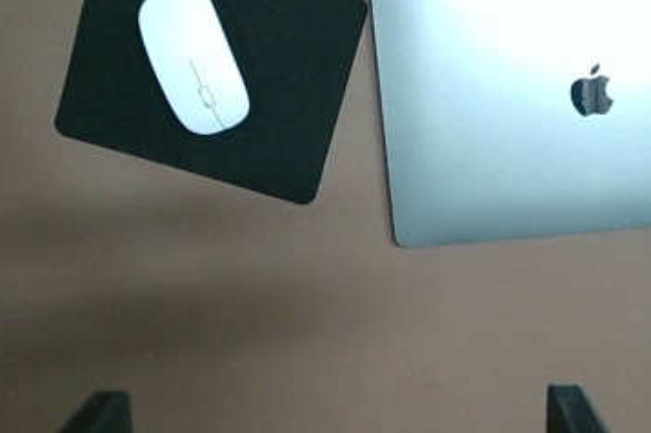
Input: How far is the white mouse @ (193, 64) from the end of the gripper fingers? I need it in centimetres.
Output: It's 38.2 centimetres.
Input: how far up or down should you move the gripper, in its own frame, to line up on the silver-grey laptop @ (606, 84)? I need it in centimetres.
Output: It's 7.0 centimetres up.
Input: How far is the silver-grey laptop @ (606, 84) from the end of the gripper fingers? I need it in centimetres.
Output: It's 40.2 centimetres.
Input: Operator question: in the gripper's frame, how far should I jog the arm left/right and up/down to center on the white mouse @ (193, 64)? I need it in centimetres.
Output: Move the gripper 12.9 centimetres left and 8.4 centimetres up.
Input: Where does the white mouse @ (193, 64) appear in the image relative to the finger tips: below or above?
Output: In the image, the white mouse @ (193, 64) is above the finger tips.
